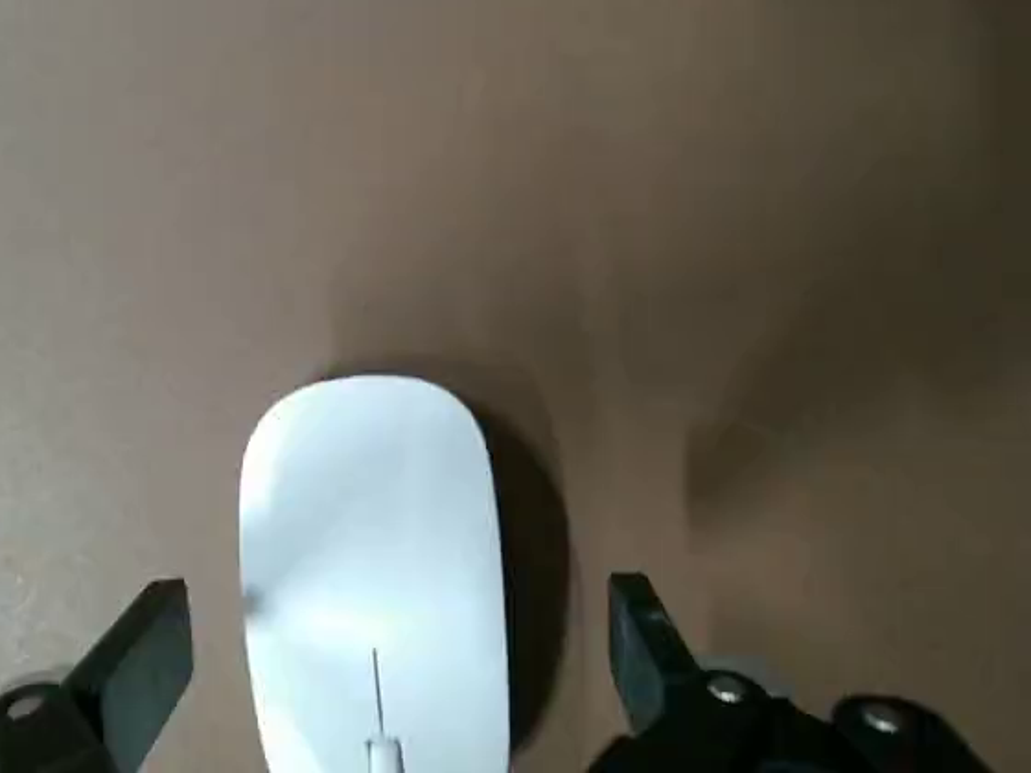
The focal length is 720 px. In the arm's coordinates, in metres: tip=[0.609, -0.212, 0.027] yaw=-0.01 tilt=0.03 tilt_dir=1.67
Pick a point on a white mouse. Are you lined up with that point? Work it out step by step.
White mouse: pixel (370, 519)
Spot straight below the gripper: (405, 584)
Gap right in the image ≈ -0.007 m
Gap up in the image ≈ 0.016 m
Image right, in the arm's axes = (cos(yaw), sin(yaw)) = (cos(-0.01), sin(-0.01)) = (1.000, -0.010)
Image up, in the arm's axes = (-sin(yaw), cos(yaw)) = (0.010, 1.000)
Move = gap right · image right + gap up · image up = -0.007 · (1.000, -0.010) + 0.016 · (0.010, 1.000) = (-0.007, 0.016) m
New position = tip + move = (0.609, -0.212) + (-0.007, 0.016) = (0.602, -0.196) m
Distance to move = √((-0.007)² + 0.016²) = 0.017 m
Lined up (within 0.02 m)? 0.017 < 0.02, so yes
